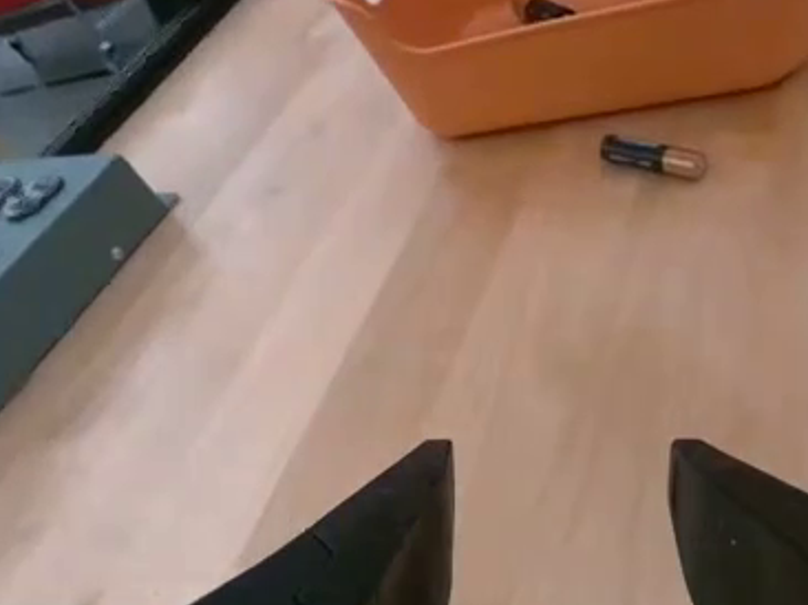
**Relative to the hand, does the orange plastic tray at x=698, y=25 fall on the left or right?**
Hmm, right.

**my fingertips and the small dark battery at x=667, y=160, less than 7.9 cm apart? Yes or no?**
No

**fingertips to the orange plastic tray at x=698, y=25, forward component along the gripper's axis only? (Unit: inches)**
Around 7.1 in to go.

